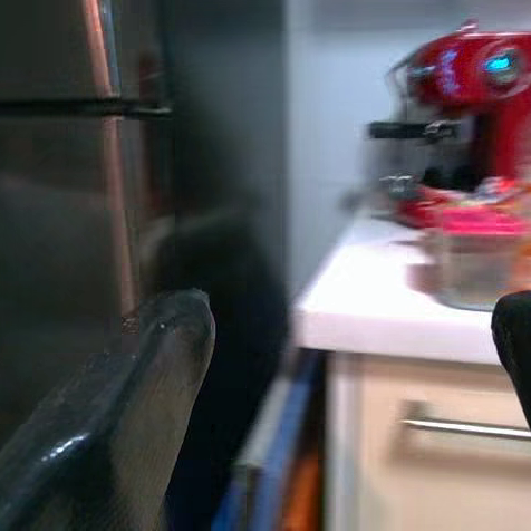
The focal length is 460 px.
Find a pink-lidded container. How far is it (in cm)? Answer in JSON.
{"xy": [482, 238], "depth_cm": 35.6}
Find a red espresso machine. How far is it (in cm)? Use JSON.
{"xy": [490, 78], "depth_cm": 57.4}
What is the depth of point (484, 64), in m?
0.568
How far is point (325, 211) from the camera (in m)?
0.917
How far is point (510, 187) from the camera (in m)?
0.419
